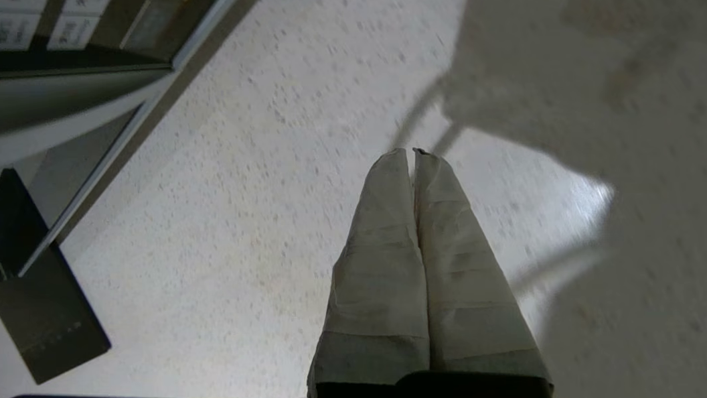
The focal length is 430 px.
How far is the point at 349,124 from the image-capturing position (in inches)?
8.53

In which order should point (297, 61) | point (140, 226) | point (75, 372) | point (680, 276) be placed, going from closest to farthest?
point (680, 276), point (297, 61), point (140, 226), point (75, 372)

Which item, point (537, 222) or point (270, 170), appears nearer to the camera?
point (537, 222)

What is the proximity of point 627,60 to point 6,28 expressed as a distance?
0.213 metres

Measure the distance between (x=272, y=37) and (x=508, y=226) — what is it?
15.3 cm

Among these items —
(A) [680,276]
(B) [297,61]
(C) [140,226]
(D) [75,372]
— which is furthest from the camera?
(D) [75,372]

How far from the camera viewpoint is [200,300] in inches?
14.05

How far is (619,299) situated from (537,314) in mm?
35

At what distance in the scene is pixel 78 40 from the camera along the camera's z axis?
0.564ft

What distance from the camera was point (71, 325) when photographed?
21.01 inches

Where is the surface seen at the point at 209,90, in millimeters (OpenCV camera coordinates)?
(-89, -68, 268)

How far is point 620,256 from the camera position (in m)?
0.167

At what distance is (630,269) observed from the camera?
0.547ft

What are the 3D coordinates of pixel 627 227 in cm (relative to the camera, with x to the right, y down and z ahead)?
(10.6, 1.1, 16.2)

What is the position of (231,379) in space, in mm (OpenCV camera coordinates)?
(-103, 153, 369)

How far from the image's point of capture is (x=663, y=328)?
0.168 m

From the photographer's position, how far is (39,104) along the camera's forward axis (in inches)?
6.94

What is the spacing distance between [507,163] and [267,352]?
23.5cm

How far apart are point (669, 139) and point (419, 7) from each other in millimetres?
107

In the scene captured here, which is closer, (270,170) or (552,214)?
(552,214)

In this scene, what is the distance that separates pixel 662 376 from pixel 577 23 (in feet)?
0.487

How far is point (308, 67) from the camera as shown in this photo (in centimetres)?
21.9

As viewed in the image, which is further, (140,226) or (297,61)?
(140,226)
